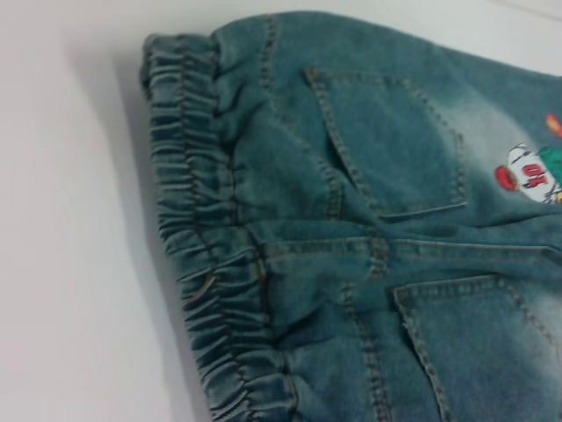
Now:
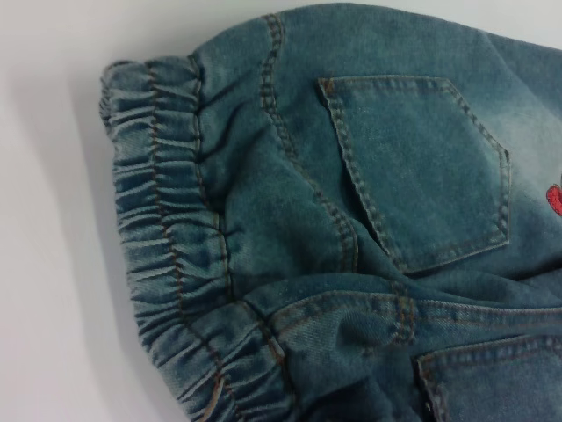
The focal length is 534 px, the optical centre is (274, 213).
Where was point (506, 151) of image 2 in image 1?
[459, 136]
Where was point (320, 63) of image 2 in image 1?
[306, 55]
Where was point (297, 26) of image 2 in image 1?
[287, 25]
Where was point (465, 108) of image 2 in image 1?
[424, 101]
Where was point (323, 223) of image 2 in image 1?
[313, 169]
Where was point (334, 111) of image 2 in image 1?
[318, 93]
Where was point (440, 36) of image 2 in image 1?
[400, 44]
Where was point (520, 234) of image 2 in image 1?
[474, 198]
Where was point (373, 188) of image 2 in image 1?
[353, 153]
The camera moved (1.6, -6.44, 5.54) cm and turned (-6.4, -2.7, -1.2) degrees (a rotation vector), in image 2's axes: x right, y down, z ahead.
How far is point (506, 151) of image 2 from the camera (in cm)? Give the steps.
In image 1: (459, 136)
Lens distortion: small
With the camera's turn undone = (459, 136) rotated by (6.4, 2.7, 1.2) degrees = (495, 76)
Shift in y = 76 - 151 = -75 px
Pixels from centre = 76 - 213 = -137 px
Depth = (focal length * move down - pixels from centre * move ahead) / shift = (534 * (-6.44) - (-137) * 5.54) / (-75) = (-3438.96 - (-758.98)) / (-75) = -2679.98 / (-75) = 35.7 cm
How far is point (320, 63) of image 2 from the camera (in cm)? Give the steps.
In image 1: (306, 55)
Lens distortion: small
With the camera's turn undone = (306, 55) rotated by (6.4, 2.7, 1.2) degrees = (337, -12)
Shift in y = -12 - 63 = -75 px
Pixels from centre = -12 - 213 = -225 px
Depth = (focal length * move down - pixels from centre * move ahead) / shift = (534 * (-6.44) - (-225) * 5.54) / (-75) = (-3438.96 - (-1246.5)) / (-75) = -2192.46 / (-75) = 29.2 cm
